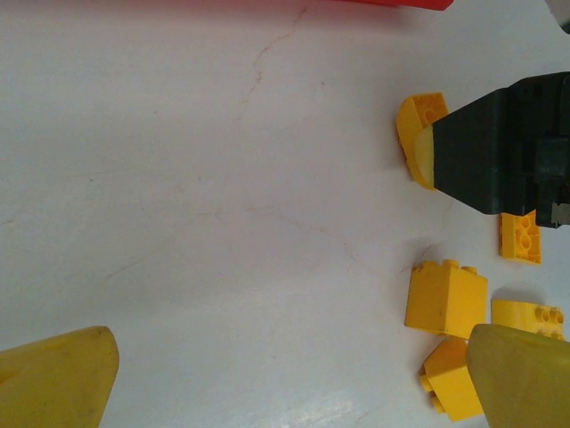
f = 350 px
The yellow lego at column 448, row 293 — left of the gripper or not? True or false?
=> false
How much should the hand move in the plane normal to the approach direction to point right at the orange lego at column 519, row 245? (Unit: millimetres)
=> 174 millimeters to the right, 63 millimeters down
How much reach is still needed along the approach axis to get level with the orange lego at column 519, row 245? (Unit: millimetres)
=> about 158 millimeters
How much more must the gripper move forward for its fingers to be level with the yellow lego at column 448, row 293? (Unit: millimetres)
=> about 90 millimeters
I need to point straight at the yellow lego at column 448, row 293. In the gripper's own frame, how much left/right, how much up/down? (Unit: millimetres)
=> 90 millimeters to the right, 55 millimeters down
